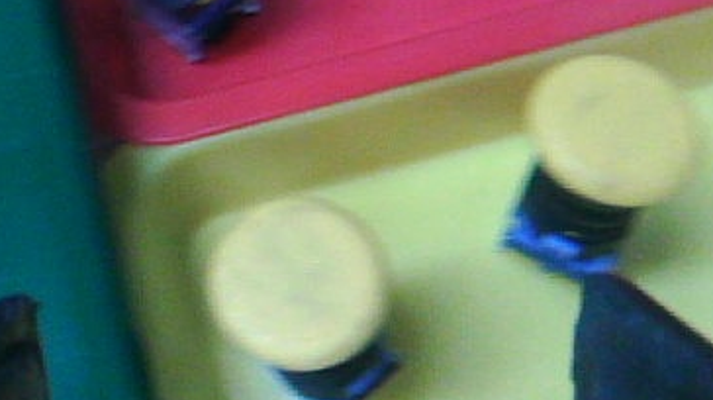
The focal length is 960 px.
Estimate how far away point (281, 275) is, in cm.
20.5
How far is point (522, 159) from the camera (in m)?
0.297
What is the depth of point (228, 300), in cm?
20.4
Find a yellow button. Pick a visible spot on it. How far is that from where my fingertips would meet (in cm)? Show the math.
Where the fingertips would meet: pixel (322, 360), depth: about 11.7 cm
Yellow button: pixel (296, 273), depth: about 20.5 cm
Forward = object depth - fingertip depth = 20.5 - 11.7 = 8.8 cm
Right of the fingertips: about -0.3 cm
Down from the fingertips: about 0.6 cm
Distance = sqrt(forward^2 + right^2 + down^2) = sqrt(8.8^2 + (-0.3)^2 + 0.6^2) = 8.8 cm
